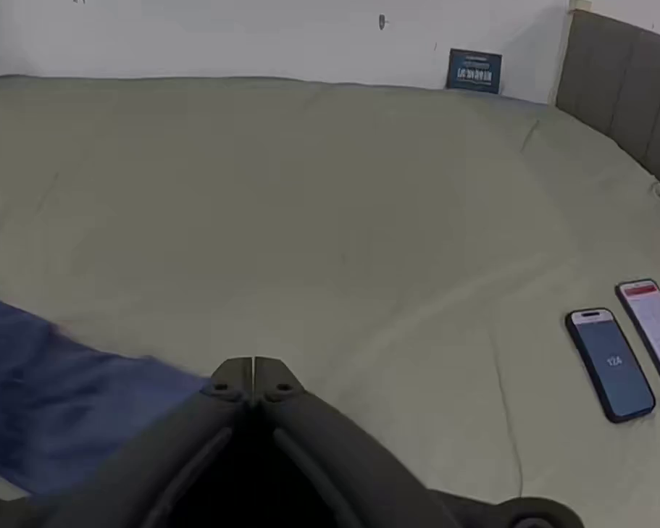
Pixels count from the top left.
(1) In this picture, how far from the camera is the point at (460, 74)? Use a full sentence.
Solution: The point at (460, 74) is at a depth of 115.7 centimeters.
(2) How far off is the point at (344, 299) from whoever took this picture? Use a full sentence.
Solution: Along the camera's viewing axis, the point at (344, 299) is 45.2 centimeters out.
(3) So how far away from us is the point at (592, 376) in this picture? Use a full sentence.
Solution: Looking through the camera, the point at (592, 376) is about 38.9 centimeters away.
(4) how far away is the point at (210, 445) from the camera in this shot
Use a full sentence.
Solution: Measured from the camera, the point at (210, 445) is 7.6 centimeters away.
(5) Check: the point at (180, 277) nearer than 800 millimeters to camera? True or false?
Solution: true
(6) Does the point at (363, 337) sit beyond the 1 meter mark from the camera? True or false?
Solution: false
